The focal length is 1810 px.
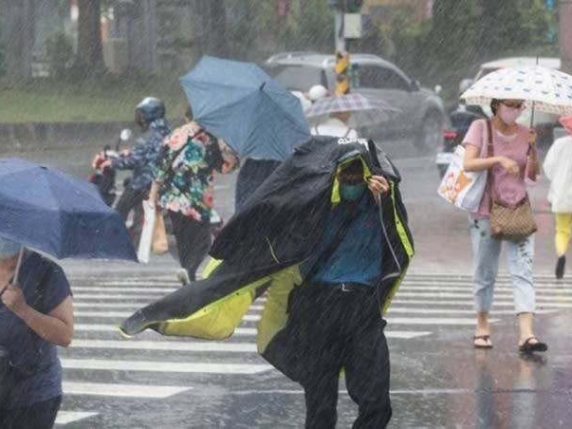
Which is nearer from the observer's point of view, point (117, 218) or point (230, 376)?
point (117, 218)

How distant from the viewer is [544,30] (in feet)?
164

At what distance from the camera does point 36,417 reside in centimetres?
605

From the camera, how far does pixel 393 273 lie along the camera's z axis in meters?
7.63

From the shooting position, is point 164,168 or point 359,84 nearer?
point 164,168

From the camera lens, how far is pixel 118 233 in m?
6.08

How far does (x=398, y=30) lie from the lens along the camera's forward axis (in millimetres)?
50881

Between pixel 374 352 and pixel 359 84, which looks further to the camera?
pixel 359 84

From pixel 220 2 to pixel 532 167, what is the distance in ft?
121

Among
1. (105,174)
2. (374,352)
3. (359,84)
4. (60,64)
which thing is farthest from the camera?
(60,64)

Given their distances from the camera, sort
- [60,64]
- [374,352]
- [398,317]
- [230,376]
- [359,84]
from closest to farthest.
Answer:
[374,352] < [230,376] < [398,317] < [359,84] < [60,64]

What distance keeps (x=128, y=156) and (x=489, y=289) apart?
707cm

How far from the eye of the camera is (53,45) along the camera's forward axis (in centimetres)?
4749

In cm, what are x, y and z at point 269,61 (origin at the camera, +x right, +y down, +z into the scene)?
(-32, -308, 3631)

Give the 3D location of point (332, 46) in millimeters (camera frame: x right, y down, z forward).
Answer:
(1337, -4844, 51940)

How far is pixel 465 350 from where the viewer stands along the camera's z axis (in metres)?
11.5

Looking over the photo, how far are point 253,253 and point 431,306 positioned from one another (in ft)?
23.2

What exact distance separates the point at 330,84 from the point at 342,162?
27.0 meters

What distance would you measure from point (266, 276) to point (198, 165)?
279 inches

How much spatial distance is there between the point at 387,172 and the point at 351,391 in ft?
3.06

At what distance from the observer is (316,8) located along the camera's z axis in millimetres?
49752

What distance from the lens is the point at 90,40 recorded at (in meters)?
45.3

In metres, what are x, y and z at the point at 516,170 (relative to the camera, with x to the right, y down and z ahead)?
(1.38, -0.26, 10.79)
